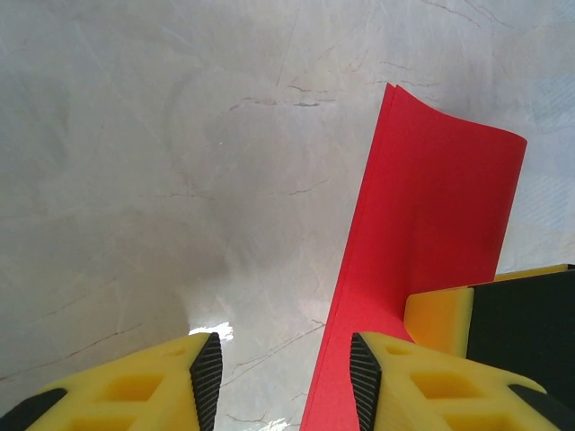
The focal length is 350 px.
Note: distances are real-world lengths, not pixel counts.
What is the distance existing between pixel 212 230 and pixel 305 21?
6.7 centimetres

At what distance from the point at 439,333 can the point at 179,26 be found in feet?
0.42

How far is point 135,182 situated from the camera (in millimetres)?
82

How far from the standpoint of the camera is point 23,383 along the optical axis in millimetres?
75

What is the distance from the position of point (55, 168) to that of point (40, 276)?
0.90 inches

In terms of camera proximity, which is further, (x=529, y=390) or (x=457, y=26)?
(x=457, y=26)

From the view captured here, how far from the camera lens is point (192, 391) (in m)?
0.07

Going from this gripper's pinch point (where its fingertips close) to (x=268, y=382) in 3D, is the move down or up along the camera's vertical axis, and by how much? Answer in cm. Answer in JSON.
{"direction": "down", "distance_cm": 2.2}

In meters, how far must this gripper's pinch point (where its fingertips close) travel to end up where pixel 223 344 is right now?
0.02

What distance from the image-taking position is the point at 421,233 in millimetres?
163

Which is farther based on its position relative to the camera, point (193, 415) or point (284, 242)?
point (284, 242)

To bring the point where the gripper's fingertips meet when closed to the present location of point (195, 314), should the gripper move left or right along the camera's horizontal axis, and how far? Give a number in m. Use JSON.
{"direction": "left", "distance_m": 0.025}

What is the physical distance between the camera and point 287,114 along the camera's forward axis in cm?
10.6

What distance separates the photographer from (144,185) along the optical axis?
0.08 m

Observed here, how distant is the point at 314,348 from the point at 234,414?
0.120ft

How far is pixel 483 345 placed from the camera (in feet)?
0.37

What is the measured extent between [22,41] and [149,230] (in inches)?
1.75

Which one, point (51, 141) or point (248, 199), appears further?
point (248, 199)

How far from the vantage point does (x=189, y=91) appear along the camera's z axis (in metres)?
0.09

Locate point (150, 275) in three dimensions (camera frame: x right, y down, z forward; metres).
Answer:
(-0.033, 0.015, 0.088)

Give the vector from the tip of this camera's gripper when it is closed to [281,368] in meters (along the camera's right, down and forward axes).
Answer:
(-0.001, 0.019, 0.032)

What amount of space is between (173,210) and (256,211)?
2.5 cm

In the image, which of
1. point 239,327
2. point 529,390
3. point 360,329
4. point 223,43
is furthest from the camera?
point 360,329

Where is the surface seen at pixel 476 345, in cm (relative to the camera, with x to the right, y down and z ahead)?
(6.3, 4.2, 11.4)

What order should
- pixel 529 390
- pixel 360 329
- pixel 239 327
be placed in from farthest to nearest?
pixel 360 329 → pixel 239 327 → pixel 529 390

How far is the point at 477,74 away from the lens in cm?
17.2

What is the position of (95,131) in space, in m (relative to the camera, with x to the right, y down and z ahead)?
(-0.040, -0.018, 0.075)
